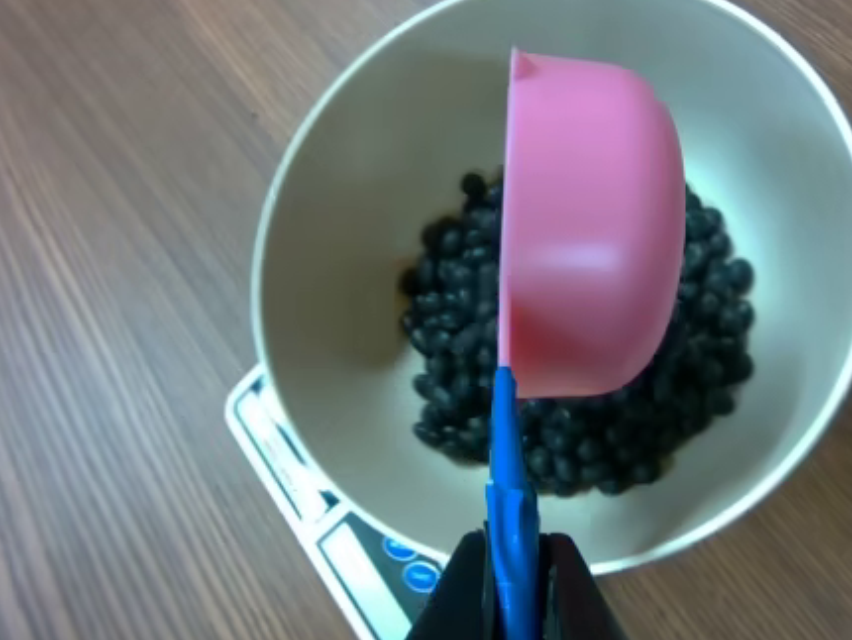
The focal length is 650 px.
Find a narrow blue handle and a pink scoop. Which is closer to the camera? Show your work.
Narrow blue handle: pixel (524, 535), depth ≈ 7.8 cm
Pink scoop: pixel (595, 179), depth ≈ 12.2 cm
Depths: 7.8 < 12.2
Closer to the camera: narrow blue handle
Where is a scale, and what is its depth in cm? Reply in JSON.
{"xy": [379, 577], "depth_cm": 24.7}
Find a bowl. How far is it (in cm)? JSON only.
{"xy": [401, 129], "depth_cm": 21.4}
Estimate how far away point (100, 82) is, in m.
0.37
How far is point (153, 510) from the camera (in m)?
0.30
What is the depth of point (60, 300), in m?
0.34
